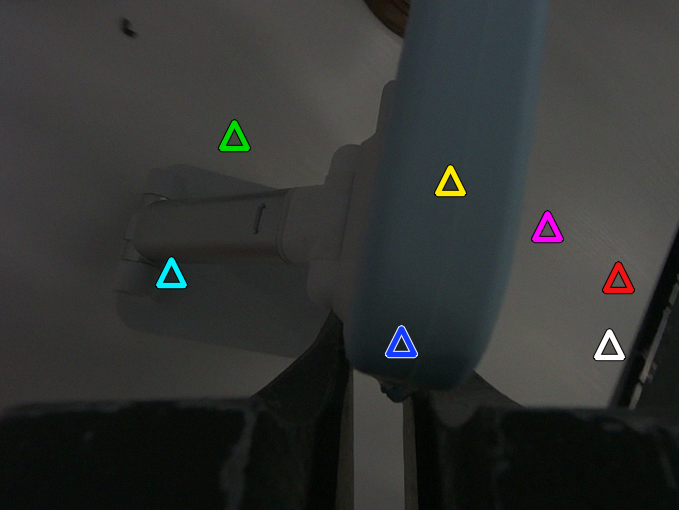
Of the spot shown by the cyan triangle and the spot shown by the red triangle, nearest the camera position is the spot shown by the cyan triangle.
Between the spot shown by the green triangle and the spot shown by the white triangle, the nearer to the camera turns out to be the spot shown by the green triangle.
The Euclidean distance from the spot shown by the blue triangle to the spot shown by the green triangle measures 0.168 meters.
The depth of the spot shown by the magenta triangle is 0.281 meters.
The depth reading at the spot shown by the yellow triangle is 0.067 meters.
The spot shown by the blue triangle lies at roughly 0.069 meters from the camera.
